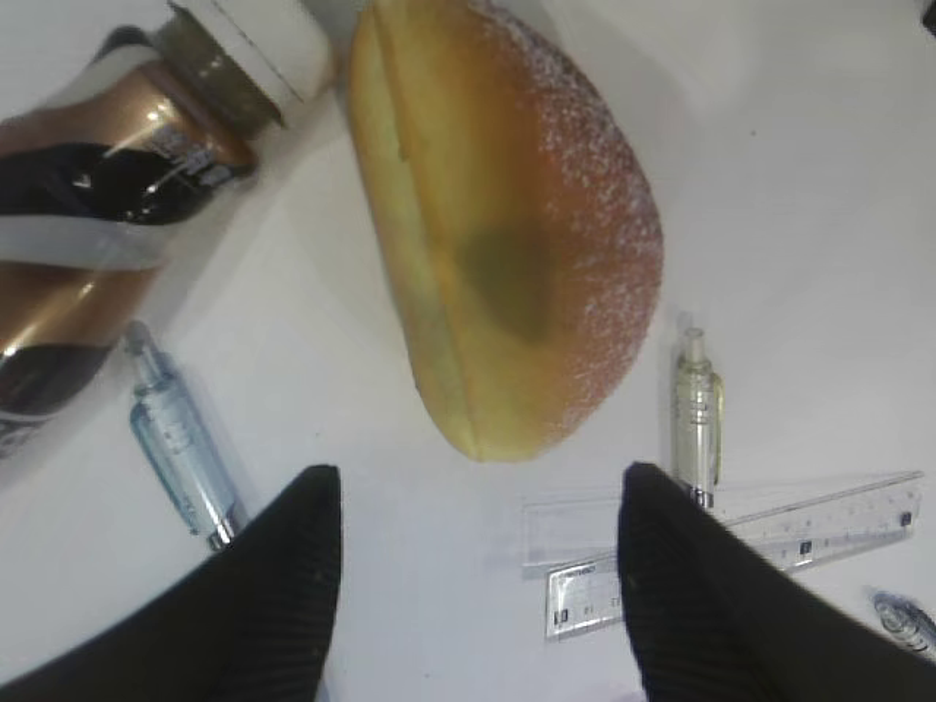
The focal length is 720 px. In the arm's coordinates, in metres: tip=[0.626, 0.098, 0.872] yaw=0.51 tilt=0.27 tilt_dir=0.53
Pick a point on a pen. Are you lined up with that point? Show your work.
Pen: pixel (170, 432)
Where the gripper would land: (419, 380)
Offset right in the picture ≈ -0.061 m
Offset up in the picture ≈ -0.022 m
Picture right, in the arm's axes = (cos(yaw), sin(yaw)) = (cos(0.51), sin(0.51)) = (0.873, 0.488)
Picture up, in the arm's axes = (-sin(yaw), cos(yaw)) = (-0.488, 0.873)
Move = offset right × picture right + offset up × picture up = -0.061 × (0.873, 0.488) + (-0.022) × (-0.488, 0.873) = (-0.043, -0.049) m
New position = tip + move = (0.626, 0.098) + (-0.043, -0.049) = (0.583, 0.049) m
Length of the move = √((-0.043)² + (-0.049)²) = 0.065 m
Lined up (within 0.02 m)? 0.065 ≥ 0.02, so no
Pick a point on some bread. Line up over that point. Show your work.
Bread: pixel (508, 190)
Where the gripper would land: (419, 380)
Offset right in the picture ≈ 0.014 m
Offset up in the picture ≈ 0.047 m
Picture right, in the arm's axes = (cos(yaw), sin(yaw)) = (cos(0.51), sin(0.51)) = (0.873, 0.488)
Picture up, in the arm's axes = (-sin(yaw), cos(yaw)) = (-0.488, 0.873)
Move = offset right × picture right + offset up × picture up = 0.014 × (0.873, 0.488) + 0.047 × (-0.488, 0.873) = (-0.011, 0.048) m
New position = tip + move = (0.626, 0.098) + (-0.011, 0.048) = (0.615, 0.146) m
Length of the move = √((-0.011)² + 0.048²) = 0.049 m
Lined up already (within 0.02 m)? 0.049 ≥ 0.02, so no
